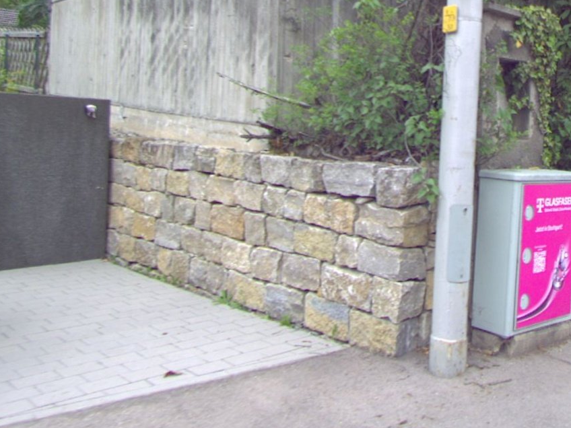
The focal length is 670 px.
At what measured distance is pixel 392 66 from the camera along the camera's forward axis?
435cm

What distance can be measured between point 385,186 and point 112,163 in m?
4.20

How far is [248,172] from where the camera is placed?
5446 mm

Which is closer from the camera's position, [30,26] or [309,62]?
[309,62]

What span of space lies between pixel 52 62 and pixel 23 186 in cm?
368

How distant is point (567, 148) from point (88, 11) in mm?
6550

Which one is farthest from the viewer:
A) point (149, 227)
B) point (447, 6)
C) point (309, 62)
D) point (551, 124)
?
point (149, 227)

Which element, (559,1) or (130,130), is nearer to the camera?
(559,1)

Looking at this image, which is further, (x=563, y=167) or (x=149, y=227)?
(x=149, y=227)

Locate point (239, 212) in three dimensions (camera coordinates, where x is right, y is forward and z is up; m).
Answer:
(-0.35, 5.49, 0.01)

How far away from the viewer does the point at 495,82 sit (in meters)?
4.45

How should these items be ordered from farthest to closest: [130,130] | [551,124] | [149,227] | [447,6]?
1. [130,130]
2. [149,227]
3. [551,124]
4. [447,6]

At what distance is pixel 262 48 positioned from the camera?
5.83 m

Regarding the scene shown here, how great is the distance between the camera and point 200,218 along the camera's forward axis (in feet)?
19.8

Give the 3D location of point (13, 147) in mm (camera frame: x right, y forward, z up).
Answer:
(-2553, 6863, 628)

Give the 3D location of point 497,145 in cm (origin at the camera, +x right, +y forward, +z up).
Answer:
(134, 408, 41)

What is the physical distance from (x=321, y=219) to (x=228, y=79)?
83.6 inches

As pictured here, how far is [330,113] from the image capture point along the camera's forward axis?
460cm

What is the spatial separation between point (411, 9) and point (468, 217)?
4.35 ft

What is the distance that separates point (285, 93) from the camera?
5.23 meters

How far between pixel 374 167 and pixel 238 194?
160 centimetres

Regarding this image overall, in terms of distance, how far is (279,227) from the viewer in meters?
5.04

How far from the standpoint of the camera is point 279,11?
18.5 ft
